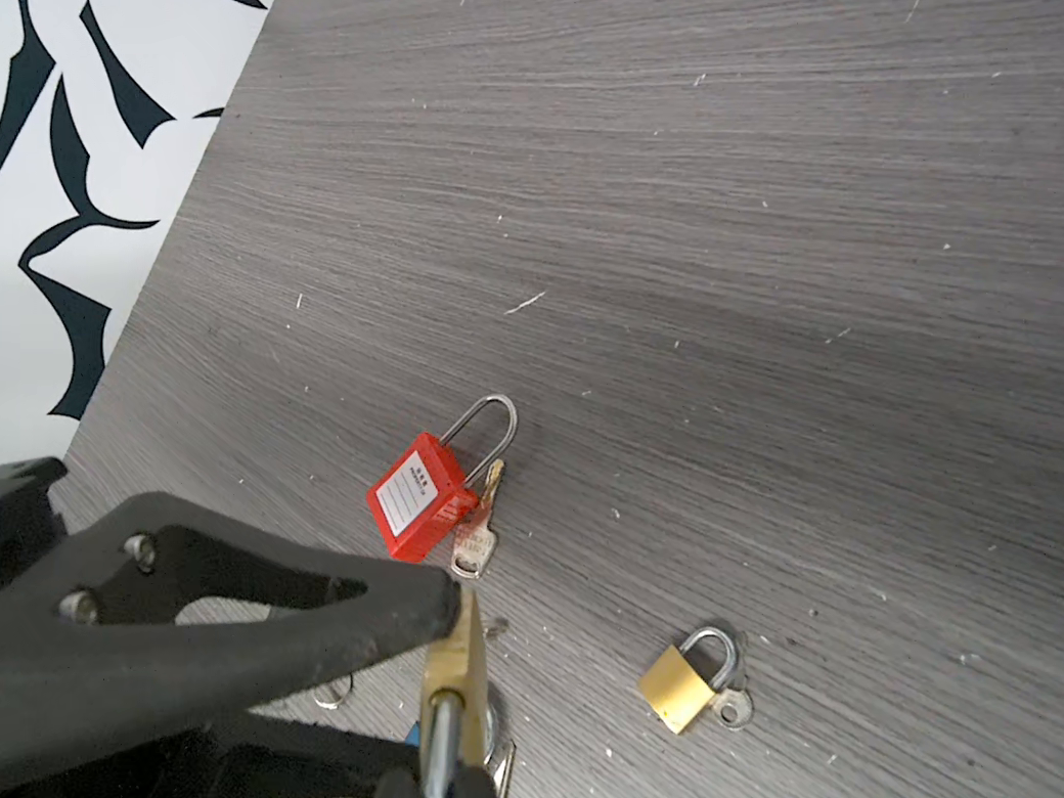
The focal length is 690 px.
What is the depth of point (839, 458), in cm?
23.6
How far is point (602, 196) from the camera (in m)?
0.34
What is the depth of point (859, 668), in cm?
21.5
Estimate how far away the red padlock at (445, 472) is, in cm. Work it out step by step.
True size ≈ 4.1 cm
Edge pixels: (414, 442), (477, 502)
Size in the image = sqrt((477 - 414)^2 + (502 - 442)^2) = 87 px
Distance = focal length * true size / size in the image = 690 * 4.1 / 87 = 32.5 cm
